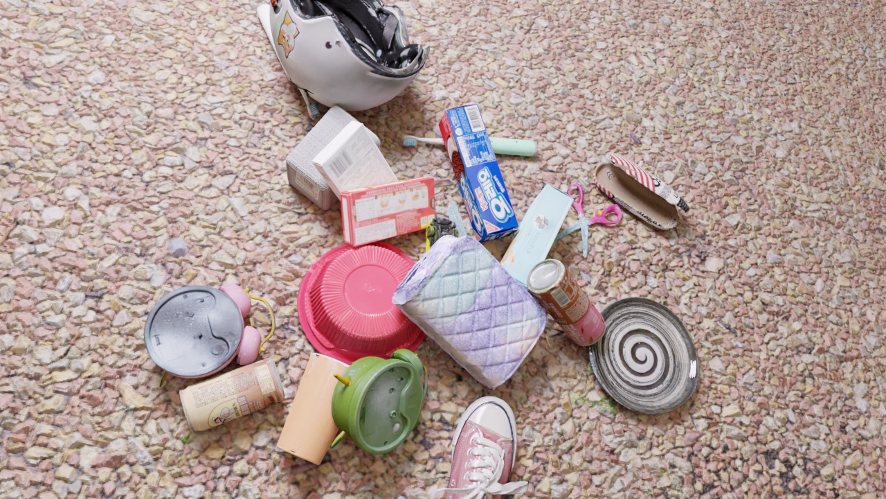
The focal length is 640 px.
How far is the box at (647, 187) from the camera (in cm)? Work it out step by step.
Edges: (596, 166), (677, 223)
Real size ≈ 16.4 cm
Size in the image = √((677 − 596)² + (223 − 166)²) = 99 px
Depth = focal length × real size ÷ size in the image = 640 × 16.4 ÷ 99 = 106.0 cm
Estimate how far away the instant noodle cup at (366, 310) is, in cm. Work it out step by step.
Edges: (302, 330), (422, 331)
Real size ≈ 16.5 cm
Size in the image = √((422 − 302)² + (331 − 330)²) = 120 px
Depth = focal length × real size ÷ size in the image = 640 × 16.5 ÷ 120 = 88.0 cm
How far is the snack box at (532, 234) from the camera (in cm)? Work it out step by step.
Edges: (558, 188), (513, 278)
Real size ≈ 15.0 cm
Size in the image = √((558 − 513)² + (278 − 188)²) = 101 px
Depth = focal length × real size ÷ size in the image = 640 × 15.0 ÷ 101 = 95.0 cm
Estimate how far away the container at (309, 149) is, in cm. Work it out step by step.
Edges: (338, 106), (316, 205)
Real size ≈ 14.8 cm
Size in the image = √((338 − 316)² + (205 − 106)²) = 101 px
Depth = focal length × real size ÷ size in the image = 640 × 14.8 ÷ 101 = 93.8 cm
